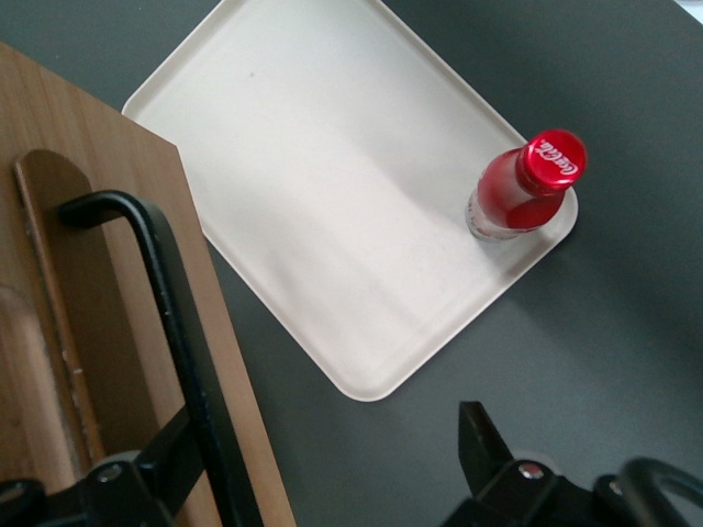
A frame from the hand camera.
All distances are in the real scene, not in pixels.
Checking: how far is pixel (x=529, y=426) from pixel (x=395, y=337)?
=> ~140 mm
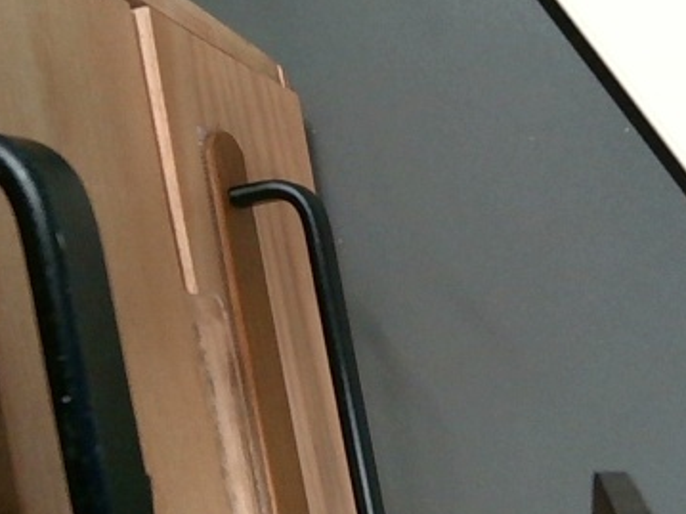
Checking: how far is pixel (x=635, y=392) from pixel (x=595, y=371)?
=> ~22 mm
